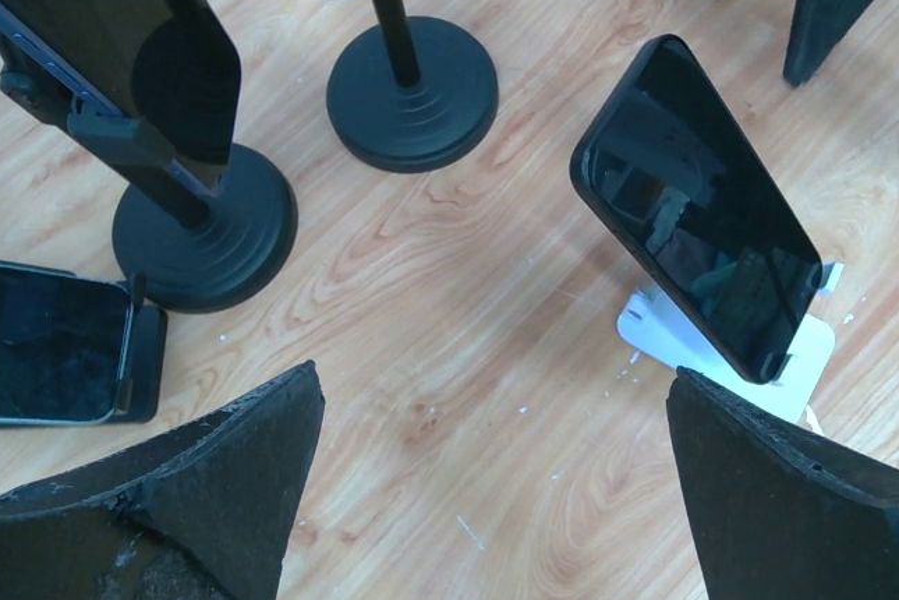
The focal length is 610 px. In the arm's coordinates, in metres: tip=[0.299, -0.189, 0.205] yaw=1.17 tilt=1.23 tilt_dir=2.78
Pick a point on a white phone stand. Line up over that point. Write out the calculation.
White phone stand: pixel (655, 328)
Spot straight below the gripper: (524, 454)
Offset right in the picture ≈ 0.075 m
Offset up in the picture ≈ 0.070 m
Picture right, in the arm's axes = (cos(yaw), sin(yaw)) = (cos(1.17), sin(1.17)) = (0.390, 0.921)
Picture up, in the arm's axes = (-sin(yaw), cos(yaw)) = (-0.921, 0.390)
Move = offset right × picture right + offset up × picture up = 0.075 × (0.390, 0.921) + 0.070 × (-0.921, 0.390) = (-0.035, 0.096) m
Target = tip + move = (0.299, -0.189) + (-0.035, 0.096) = (0.264, -0.093) m
Length of the move = √((-0.035)² + 0.096²) = 0.102 m
Lined up before moving (within 0.02 m)? 0.102 ≥ 0.02, so no
